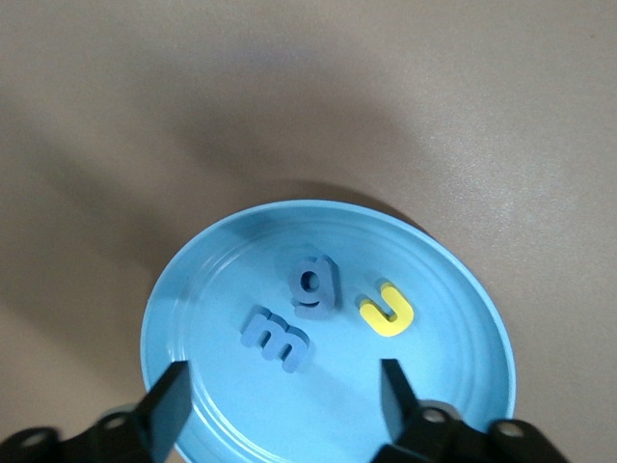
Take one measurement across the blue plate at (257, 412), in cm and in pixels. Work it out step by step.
Actual size ~ 18.6 cm
Edges: (142, 331), (505, 331)
Size in the image = 505 - 142 = 363 px
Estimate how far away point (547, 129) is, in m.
0.170
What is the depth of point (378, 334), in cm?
20.4
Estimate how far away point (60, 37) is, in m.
0.197
